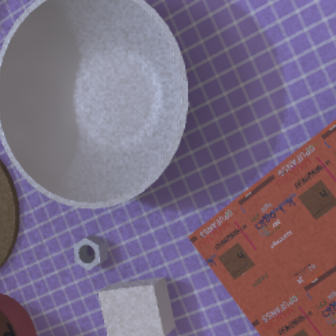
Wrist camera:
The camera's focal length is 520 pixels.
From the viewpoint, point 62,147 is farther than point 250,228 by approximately 39 millimetres.
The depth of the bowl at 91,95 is 289 millimetres.
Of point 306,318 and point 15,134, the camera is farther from point 15,134.
